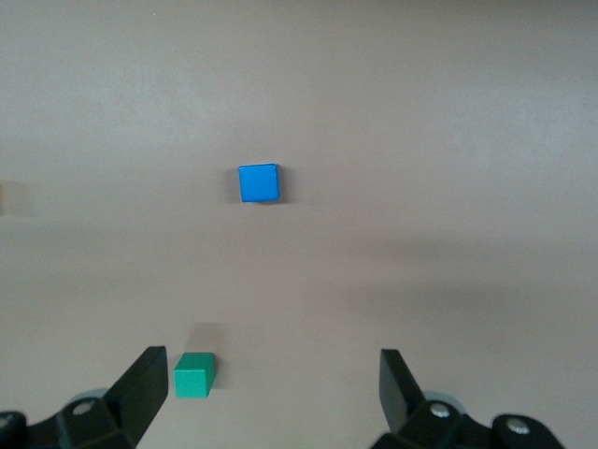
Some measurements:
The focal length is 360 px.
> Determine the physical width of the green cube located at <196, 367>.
6.2cm
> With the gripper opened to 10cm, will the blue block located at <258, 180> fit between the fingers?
yes
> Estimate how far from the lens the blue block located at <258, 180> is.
49.1cm
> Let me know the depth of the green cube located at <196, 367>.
55.4cm
